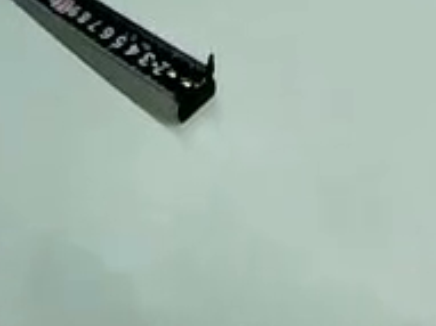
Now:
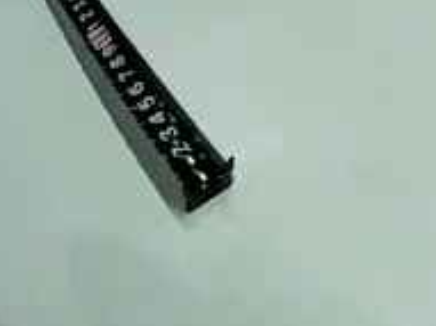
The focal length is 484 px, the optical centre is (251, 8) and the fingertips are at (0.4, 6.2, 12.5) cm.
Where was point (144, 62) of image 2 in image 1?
[111, 10]
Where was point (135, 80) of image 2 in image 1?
[105, 27]
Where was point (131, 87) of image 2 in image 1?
[102, 33]
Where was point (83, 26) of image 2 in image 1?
out of view
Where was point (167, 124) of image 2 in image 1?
[143, 52]
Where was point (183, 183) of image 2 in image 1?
[172, 92]
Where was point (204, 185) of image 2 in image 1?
[190, 91]
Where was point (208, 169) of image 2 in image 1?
[191, 76]
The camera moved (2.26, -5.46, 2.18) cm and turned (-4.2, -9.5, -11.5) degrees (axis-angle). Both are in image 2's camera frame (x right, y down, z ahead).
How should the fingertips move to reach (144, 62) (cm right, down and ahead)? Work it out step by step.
Match in image 1: (111, 10)
Lens distortion: small
Without the rotation = (111, 10) rotated by (4.2, 9.5, 11.5) degrees = (200, -44)
Disparity in y = -44 − 62 = -106 px
Pixels from centre = -44 − 8 = -52 px
Depth = (focal length × move down − pixels from centre × move ahead) / disparity = (484 × (-5.46) − (-52) × 2.18) / (-106) = (-2642.64 − (-113.36)) / (-106) = -2529.28 / (-106) = 23.9 cm
Right of the camera = (x − centre x) × depth / focal length = (144 − 251) × 23.9 / 484 = -5.3 cm
Down from the camera = (y − centre y) × depth / focal length = (62 − 8) × 23.9 / 484 = 2.7 cm
Offset = (right, down, depth) − fingertips = (-5.3, 2.7, 23.9) − (0.4, 6.2, 12.5) = (-5.7, -3.5, 11.4) cm
Is that point where the fingertips would close? no
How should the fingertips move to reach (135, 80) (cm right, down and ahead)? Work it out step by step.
Match in image 1: (105, 27)
Lens distortion: small
Without the rotation = (105, 27) rotated by (4.2, 9.5, 11.5) degrees = (191, -29)
Disparity in y = -29 − 80 = -109 px
Pixels from centre = -29 − 8 = -37 px
Depth = (focal length × move down − pixels from centre × move ahead) / disparity = (484 × (-5.46) − (-37) × 2.18) / (-109) = (-2642.64 − (-80.66)) / (-109) = -2561.98 / (-109) = 23.5 cm
Right of the camera = (x − centre x) × depth / focal length = (135 − 251) × 23.5 / 484 = -5.6 cm
Down from the camera = (y − centre y) × depth / focal length = (80 − 8) × 23.5 / 484 = 3.5 cm
Offset = (right, down, depth) − fingertips = (-5.6, 3.5, 23.5) − (0.4, 6.2, 12.5) = (-6.0, -2.7, 11.0) cm
Is that point where the fingertips would close? no
